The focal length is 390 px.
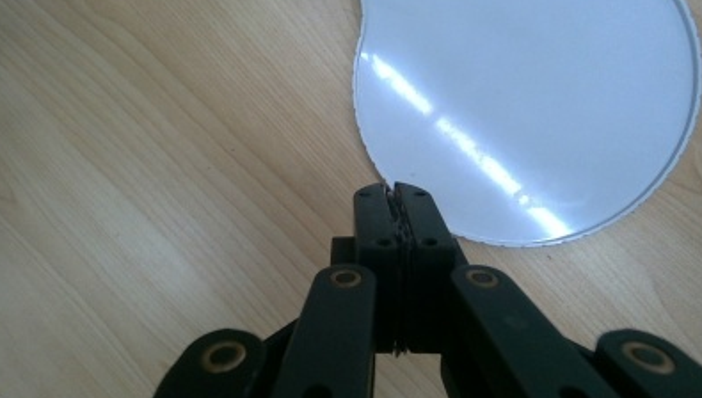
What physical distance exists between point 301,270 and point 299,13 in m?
0.148

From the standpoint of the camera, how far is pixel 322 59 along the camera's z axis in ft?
0.717

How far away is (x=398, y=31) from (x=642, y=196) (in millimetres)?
148

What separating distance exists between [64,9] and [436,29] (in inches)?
8.91

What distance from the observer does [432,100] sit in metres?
0.200

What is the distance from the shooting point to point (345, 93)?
8.54 inches

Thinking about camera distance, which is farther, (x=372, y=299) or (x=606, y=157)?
(x=606, y=157)

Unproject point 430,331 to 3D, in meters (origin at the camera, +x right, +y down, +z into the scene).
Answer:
(0.017, 0.028, 0.082)

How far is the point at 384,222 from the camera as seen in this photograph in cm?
9.2

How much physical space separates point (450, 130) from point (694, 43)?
12.2 centimetres

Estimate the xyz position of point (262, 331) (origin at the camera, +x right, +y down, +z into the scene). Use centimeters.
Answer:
(-5.1, 7.7, 22.6)

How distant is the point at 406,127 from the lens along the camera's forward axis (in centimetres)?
20.1

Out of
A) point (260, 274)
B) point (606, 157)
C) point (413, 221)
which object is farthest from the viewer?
point (260, 274)

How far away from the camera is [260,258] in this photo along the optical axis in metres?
0.225

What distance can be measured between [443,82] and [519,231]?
86mm

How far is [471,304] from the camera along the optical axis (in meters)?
0.064

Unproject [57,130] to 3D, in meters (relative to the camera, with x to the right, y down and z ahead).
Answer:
(-0.182, -0.043, 0.241)

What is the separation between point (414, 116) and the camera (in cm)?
20.1

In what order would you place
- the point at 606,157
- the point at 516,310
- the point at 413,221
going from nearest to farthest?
the point at 516,310, the point at 413,221, the point at 606,157

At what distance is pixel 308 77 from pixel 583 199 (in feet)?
0.524

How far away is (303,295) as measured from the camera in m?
0.222

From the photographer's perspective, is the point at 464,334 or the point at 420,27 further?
the point at 420,27

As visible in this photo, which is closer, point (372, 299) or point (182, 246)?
point (372, 299)
